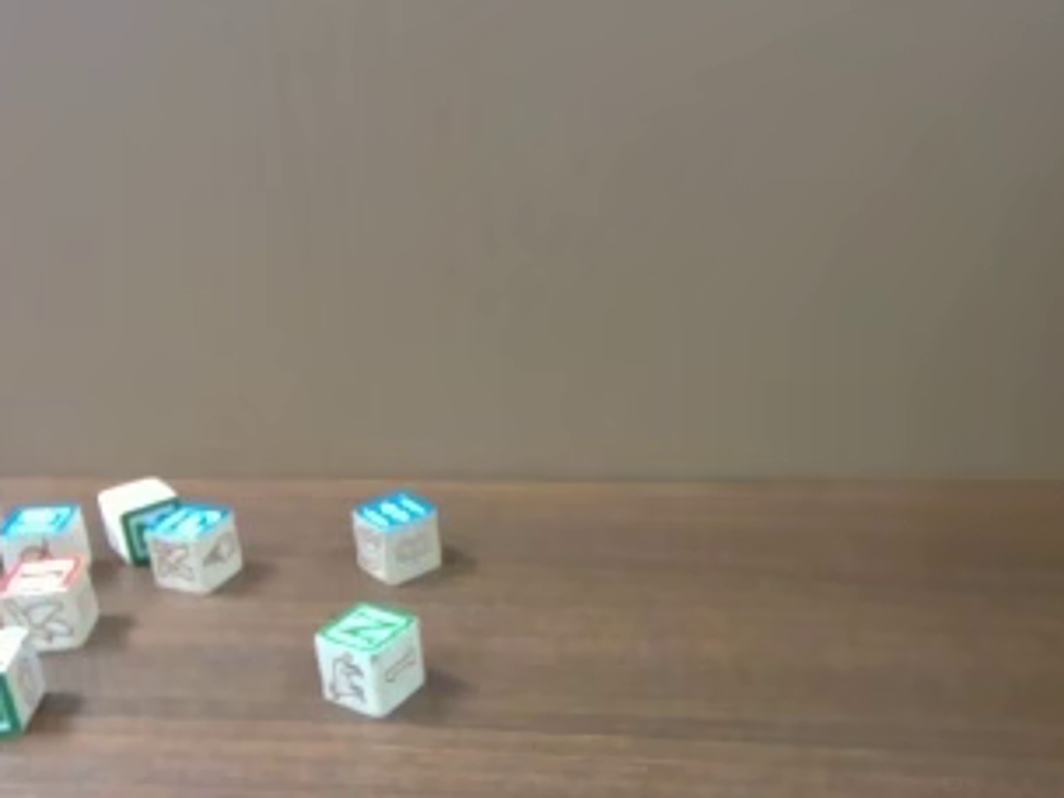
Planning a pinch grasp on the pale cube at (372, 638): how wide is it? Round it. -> 4 cm
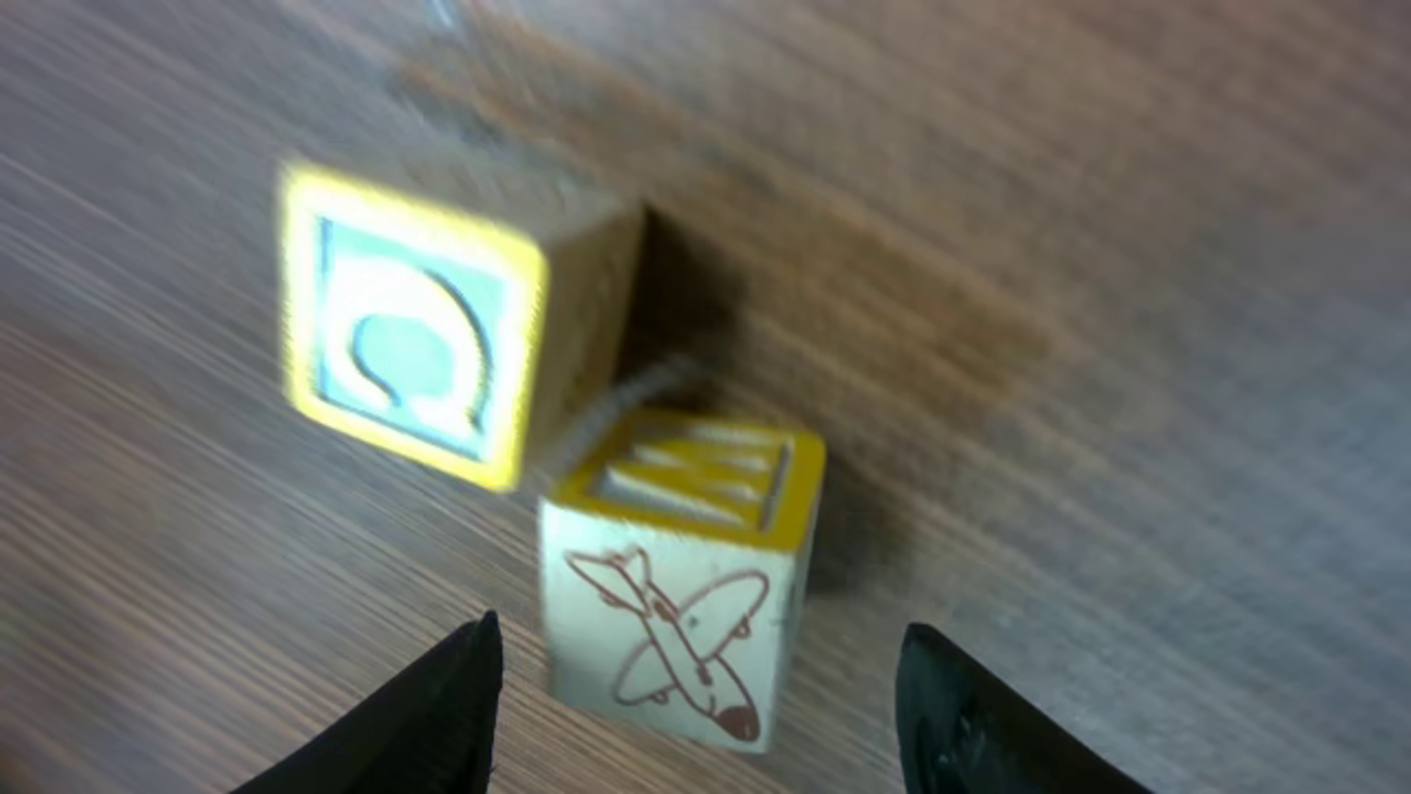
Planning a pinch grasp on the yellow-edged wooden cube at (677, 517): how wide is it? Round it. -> 3 cm
